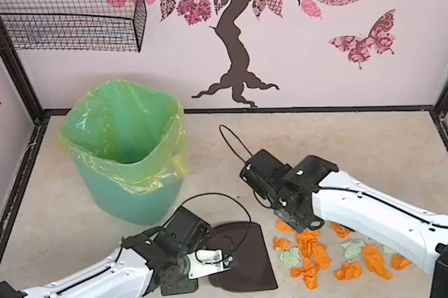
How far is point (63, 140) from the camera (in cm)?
82.8
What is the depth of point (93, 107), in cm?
90.1
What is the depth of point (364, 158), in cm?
112.7
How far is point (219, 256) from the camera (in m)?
0.787
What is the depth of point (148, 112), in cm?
97.2
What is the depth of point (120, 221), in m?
0.994
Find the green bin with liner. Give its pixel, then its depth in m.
(126, 141), 1.075 m
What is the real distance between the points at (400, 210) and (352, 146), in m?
0.668
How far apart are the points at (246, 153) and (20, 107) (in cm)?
64.7
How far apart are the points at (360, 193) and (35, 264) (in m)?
0.731
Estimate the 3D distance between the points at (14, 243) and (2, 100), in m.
0.367
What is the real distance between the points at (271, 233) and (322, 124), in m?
0.385
